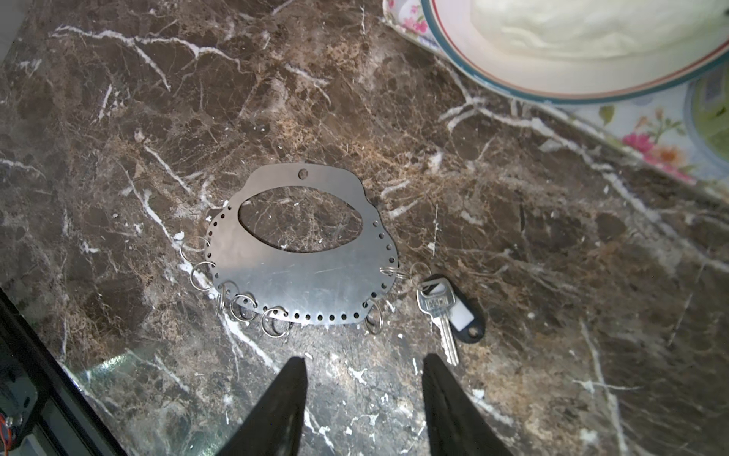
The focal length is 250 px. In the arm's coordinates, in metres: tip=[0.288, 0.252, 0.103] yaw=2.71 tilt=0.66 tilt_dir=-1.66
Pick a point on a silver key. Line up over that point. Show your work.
Silver key: pixel (436, 303)
Spot straight below the gripper: (397, 323)
Gap right in the picture ≈ 0.029 m
Gap up in the picture ≈ 0.014 m
Picture right, in the arm's axes = (cos(yaw), sin(yaw)) = (cos(2.71), sin(2.71)) = (-0.908, 0.418)
Picture up, in the arm's axes = (-sin(yaw), cos(yaw)) = (-0.418, -0.908)
Move = gap right × picture right + gap up × picture up = 0.029 × (-0.908, 0.418) + 0.014 × (-0.418, -0.908) = (-0.032, -0.001) m
New position = tip + move = (0.288, 0.252) + (-0.032, -0.001) = (0.256, 0.251) m
Distance to move = √((-0.032)² + (-0.001)²) = 0.032 m
Lined up before moving (within 0.02 m)? 0.032 ≥ 0.02, so no
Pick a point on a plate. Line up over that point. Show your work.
Plate: pixel (530, 78)
Spot straight below the gripper: (397, 323)
Gap right in the picture ≈ 0.087 m
Gap up in the picture ≈ 0.144 m
Picture right, in the arm's axes = (cos(yaw), sin(yaw)) = (cos(2.71), sin(2.71)) = (-0.908, 0.418)
Picture up, in the arm's axes = (-sin(yaw), cos(yaw)) = (-0.418, -0.908)
Move = gap right × picture right + gap up × picture up = 0.087 × (-0.908, 0.418) + 0.144 × (-0.418, -0.908) = (-0.139, -0.094) m
New position = tip + move = (0.288, 0.252) + (-0.139, -0.094) = (0.149, 0.158) m
Distance to move = √((-0.139)² + (-0.094)²) = 0.168 m
Lined up before moving (within 0.02 m)? 0.168 ≥ 0.02, so no
